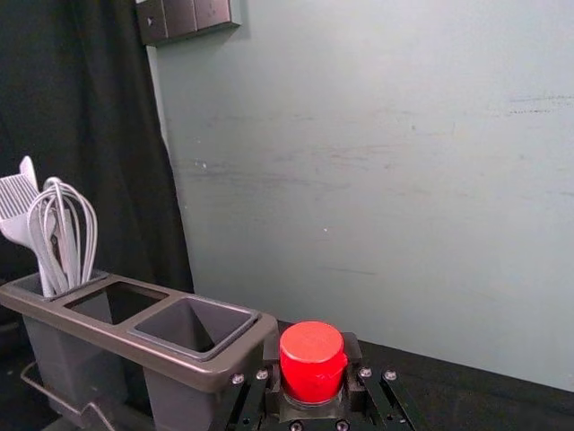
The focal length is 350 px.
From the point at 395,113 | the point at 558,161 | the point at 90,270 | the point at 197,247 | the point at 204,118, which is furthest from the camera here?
the point at 197,247

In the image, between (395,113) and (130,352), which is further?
(395,113)

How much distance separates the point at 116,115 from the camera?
0.818 meters

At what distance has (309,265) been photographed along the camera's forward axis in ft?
2.617

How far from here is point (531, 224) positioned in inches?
22.24

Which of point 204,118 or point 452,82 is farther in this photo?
point 204,118

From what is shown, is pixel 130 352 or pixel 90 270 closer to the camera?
pixel 130 352

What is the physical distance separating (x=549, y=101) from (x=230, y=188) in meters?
0.625

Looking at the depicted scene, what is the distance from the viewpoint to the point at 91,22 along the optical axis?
752 millimetres

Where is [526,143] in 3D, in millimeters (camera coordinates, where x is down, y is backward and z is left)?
(-112, -537, -367)

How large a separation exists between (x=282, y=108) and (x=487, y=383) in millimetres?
576

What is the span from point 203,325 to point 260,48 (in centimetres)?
62.6

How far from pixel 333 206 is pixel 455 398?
0.437 m

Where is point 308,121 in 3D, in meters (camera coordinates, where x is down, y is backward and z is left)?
(-0.189, -0.705, -0.043)

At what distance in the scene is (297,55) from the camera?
676 mm

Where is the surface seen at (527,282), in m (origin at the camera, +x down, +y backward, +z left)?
(0.112, -0.593, -0.409)

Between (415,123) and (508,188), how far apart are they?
0.597ft

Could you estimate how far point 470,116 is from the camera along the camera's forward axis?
0.563 metres

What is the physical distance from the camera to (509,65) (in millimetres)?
519

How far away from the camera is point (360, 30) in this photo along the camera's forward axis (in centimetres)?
60.8

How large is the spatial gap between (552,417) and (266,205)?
60.3 centimetres

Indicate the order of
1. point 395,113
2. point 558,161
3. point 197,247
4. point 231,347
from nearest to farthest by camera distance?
point 231,347 → point 558,161 → point 395,113 → point 197,247

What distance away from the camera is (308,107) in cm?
69.5
